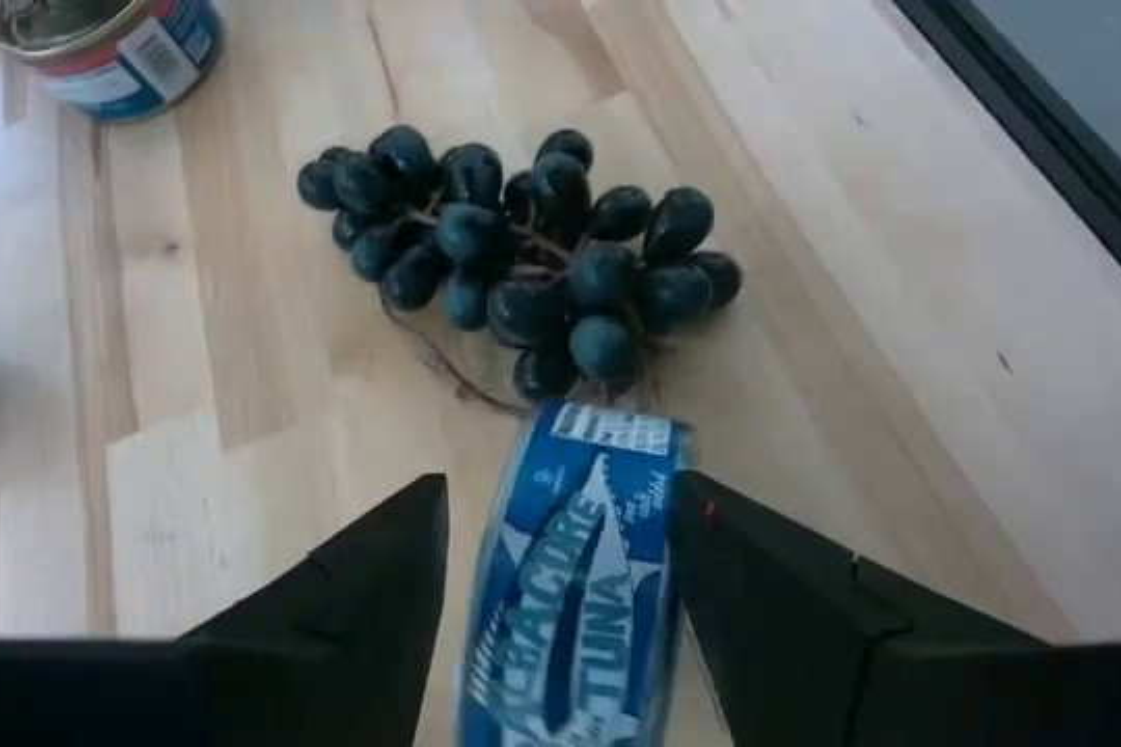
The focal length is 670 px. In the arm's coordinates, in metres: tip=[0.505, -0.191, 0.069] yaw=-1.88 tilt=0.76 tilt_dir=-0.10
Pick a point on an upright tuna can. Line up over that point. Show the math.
Upright tuna can: at (106, 38)
Going straight down, the gripper lands at: (569, 501)
Gap right in the image: about -0.180 m
Gap up in the image: about 0.203 m
Image right, in the arm's axes = (cos(yaw), sin(yaw)) = (cos(-1.88), sin(-1.88)) = (-0.304, -0.953)
Image up, in the arm's axes = (-sin(yaw), cos(yaw)) = (0.953, -0.304)
Move = gap right * image right + gap up * image up = -0.180 * (-0.304, -0.953) + 0.203 * (0.953, -0.304) = (0.248, 0.110) m
New position = tip + move = (0.505, -0.191) + (0.248, 0.110) = (0.753, -0.081) m
Length of the move = sqrt(0.248^2 + 0.110^2) = 0.271 m
Lined up already (within 0.02 m)? 0.271 >= 0.02, so no
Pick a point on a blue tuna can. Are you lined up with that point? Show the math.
Blue tuna can: at (576, 559)
Going straight down, the gripper lands at: (569, 501)
Gap right in the image: about 0.001 m
Gap up in the image: about -0.009 m
Image right, in the arm's axes = (cos(yaw), sin(yaw)) = (cos(-1.88), sin(-1.88)) = (-0.304, -0.953)
Image up, in the arm's axes = (-sin(yaw), cos(yaw)) = (0.953, -0.304)
Move = gap right * image right + gap up * image up = 0.001 * (-0.304, -0.953) + (-0.009) * (0.953, -0.304) = (-0.009, 0.002) m
New position = tip + move = (0.505, -0.191) + (-0.009, 0.002) = (0.496, -0.189) m
Length of the move = sqrt((-0.009)^2 + 0.002^2) = 0.009 m
Lined up (within 0.02 m)? 0.009 < 0.02, so yes
